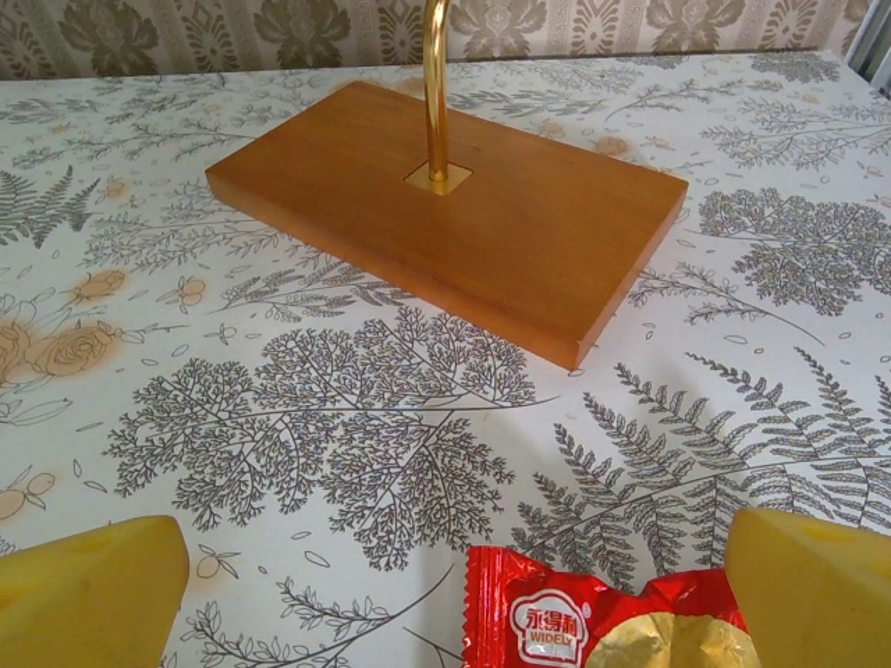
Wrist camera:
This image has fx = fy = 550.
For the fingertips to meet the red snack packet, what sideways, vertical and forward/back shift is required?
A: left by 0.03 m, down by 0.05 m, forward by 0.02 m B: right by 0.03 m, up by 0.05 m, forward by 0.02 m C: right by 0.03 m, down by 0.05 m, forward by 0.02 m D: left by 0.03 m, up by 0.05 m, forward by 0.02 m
C
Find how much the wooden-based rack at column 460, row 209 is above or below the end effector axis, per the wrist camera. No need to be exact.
Up by 0.02 m.
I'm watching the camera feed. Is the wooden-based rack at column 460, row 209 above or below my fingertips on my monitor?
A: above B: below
A
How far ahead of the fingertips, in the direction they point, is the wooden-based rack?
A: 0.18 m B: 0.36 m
A
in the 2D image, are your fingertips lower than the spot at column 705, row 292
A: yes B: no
A
